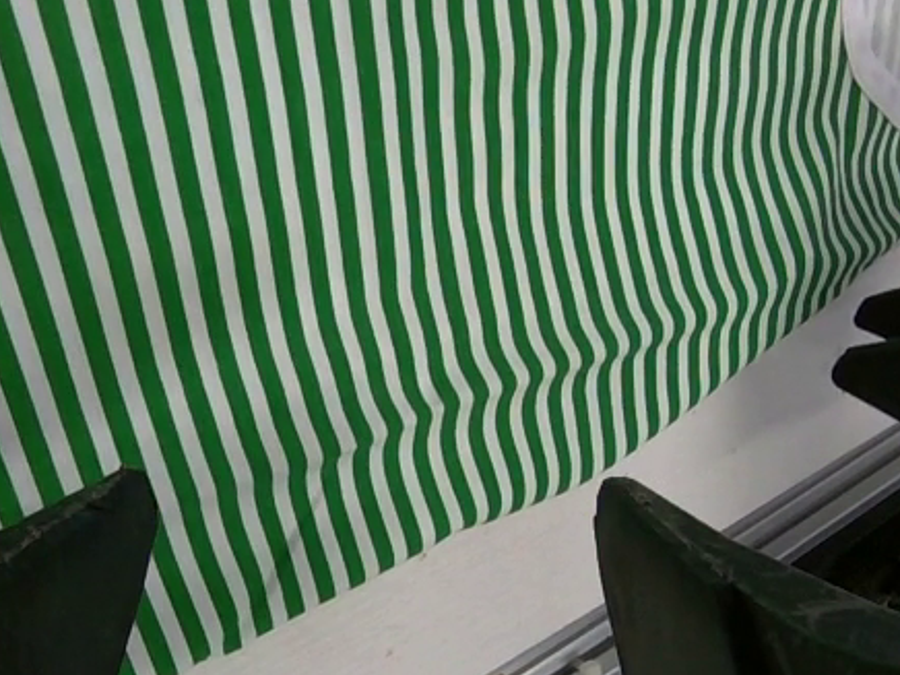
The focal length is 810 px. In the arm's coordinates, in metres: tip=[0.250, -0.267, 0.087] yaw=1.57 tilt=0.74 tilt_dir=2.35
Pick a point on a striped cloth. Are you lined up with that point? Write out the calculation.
Striped cloth: at (354, 219)
Where the gripper would land if lowered vertically: (227, 382)
Gap right in the picture ≈ 0.036 m
Gap up in the picture ≈ 0.038 m
Picture right, in the arm's axes = (cos(yaw), sin(yaw)) = (cos(1.57), sin(1.57)) = (0.001, 1.000)
Picture up, in the arm's axes = (-sin(yaw), cos(yaw)) = (-1.000, 0.001)
Move = gap right × picture right + gap up × picture up = 0.036 × (0.001, 1.000) + 0.038 × (-1.000, 0.001) = (-0.038, 0.036) m
Goal = tip + move = (0.250, -0.267) + (-0.038, 0.036) = (0.212, -0.231) m
Distance to move = √((-0.038)² + 0.036²) = 0.052 m
Lined up (within 0.02 m)? 0.052 ≥ 0.02, so no
